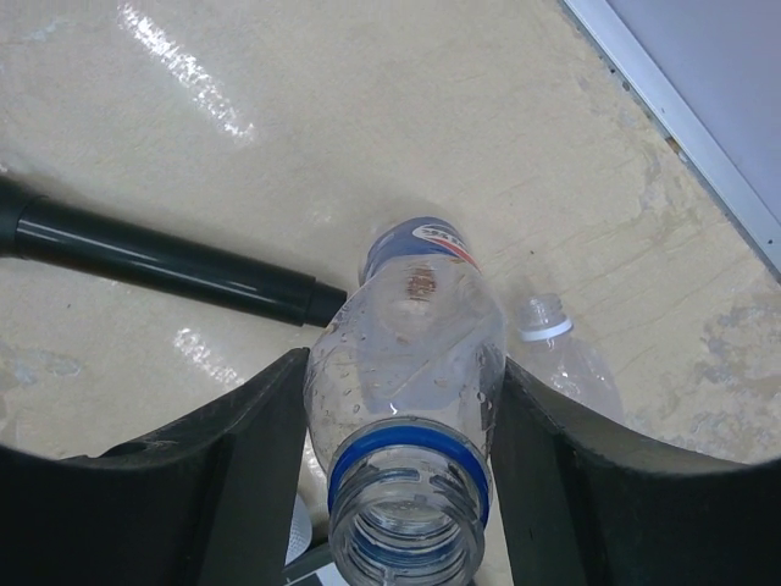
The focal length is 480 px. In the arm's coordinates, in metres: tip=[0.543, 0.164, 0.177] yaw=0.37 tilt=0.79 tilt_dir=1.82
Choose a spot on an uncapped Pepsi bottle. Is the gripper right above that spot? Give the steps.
Uncapped Pepsi bottle: at (409, 354)
Spot straight below the gripper: (395, 358)
Offset right in the image ≈ 0.000 m
Offset up in the image ≈ 0.006 m
Image right, in the arm's axes = (cos(yaw), sin(yaw)) = (cos(0.37), sin(0.37)) = (0.932, 0.362)
Image up, in the arm's axes = (-sin(yaw), cos(yaw)) = (-0.362, 0.932)
Move = offset right * image right + offset up * image up = 0.000 * (0.932, 0.362) + 0.006 * (-0.362, 0.932) = (-0.002, 0.006) m
Target = tip + move = (0.543, 0.164) + (-0.002, 0.006) = (0.541, 0.170) m
Length of the move = sqrt((-0.002)^2 + 0.006^2) = 0.006 m
Lined up (within 0.02 m)? 0.006 < 0.02, so yes
